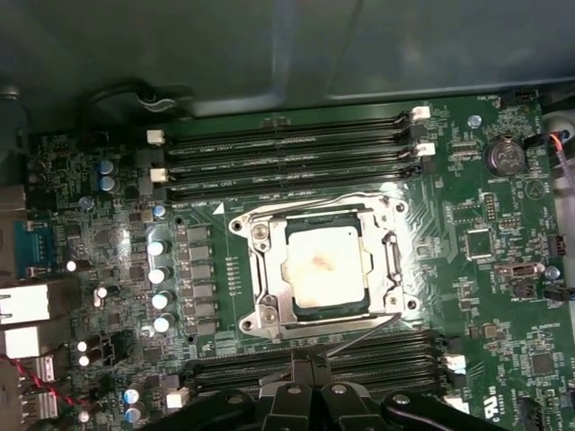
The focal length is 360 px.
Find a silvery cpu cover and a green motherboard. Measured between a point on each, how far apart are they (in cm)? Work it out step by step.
Silvery cpu cover: at (268, 270), depth: about 19.5 cm
Green motherboard: at (503, 297), depth: about 20.7 cm
Difference in the image plane: about 13.9 cm
Depth difference = 20.7 - 19.5 = 1.2 cm
Distance = sqrt(difference in the image plane^2 + depth difference^2) = sqrt(13.9^2 + 1.2^2) = 14.0 cm
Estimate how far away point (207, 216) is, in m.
0.200
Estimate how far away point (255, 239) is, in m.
0.195
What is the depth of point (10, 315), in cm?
16.4
